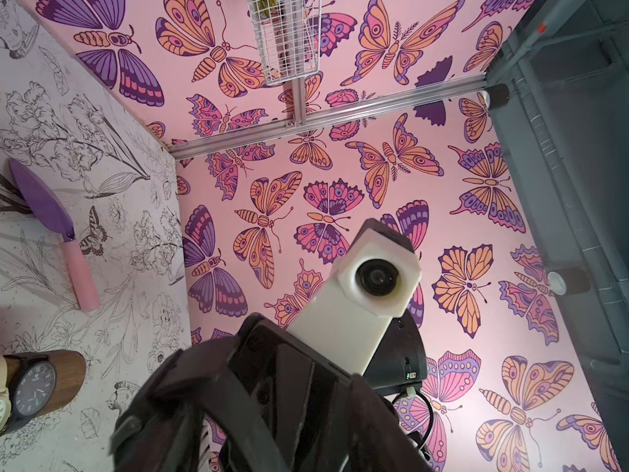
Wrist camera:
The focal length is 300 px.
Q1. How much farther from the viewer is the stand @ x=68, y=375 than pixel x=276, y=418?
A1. 141 mm

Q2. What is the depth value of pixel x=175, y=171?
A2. 845 mm

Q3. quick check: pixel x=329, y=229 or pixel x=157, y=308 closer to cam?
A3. Pixel x=157, y=308

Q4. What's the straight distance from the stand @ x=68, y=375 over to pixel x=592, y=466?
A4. 1054 mm

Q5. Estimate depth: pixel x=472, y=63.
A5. 846 mm

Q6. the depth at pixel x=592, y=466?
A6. 778 mm

